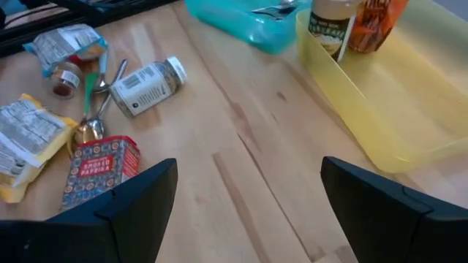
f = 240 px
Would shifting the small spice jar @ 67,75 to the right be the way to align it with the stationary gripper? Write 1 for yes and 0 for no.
1
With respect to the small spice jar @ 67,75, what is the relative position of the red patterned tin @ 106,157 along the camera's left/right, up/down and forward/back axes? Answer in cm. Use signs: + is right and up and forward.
11.9, -11.6, -10.6
